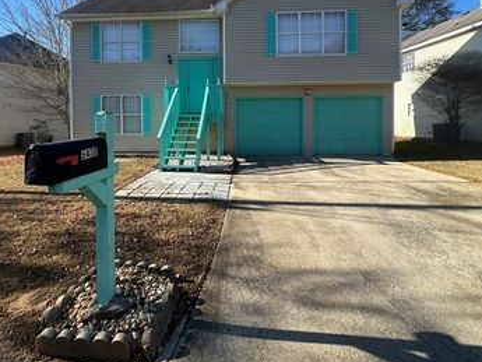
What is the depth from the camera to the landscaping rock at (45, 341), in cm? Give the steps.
Edges: (46, 327), (46, 355)
Physical size parallel to the image plane ≈ 18.3 cm
Size in the image = 355 − 327 = 28 px
Focal length ≈ 380 px
Depth = focal length × physical size ÷ size in the image = 380 × 18.3 ÷ 28 = 248.4 cm
